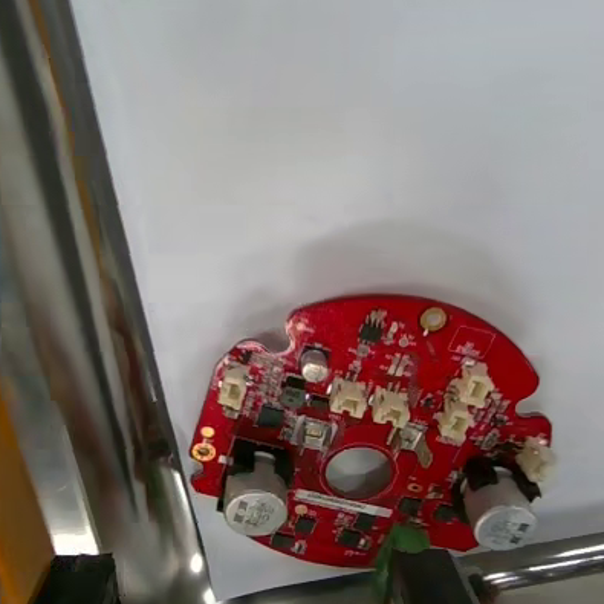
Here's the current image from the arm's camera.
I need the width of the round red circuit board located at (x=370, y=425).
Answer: 0.095 metres
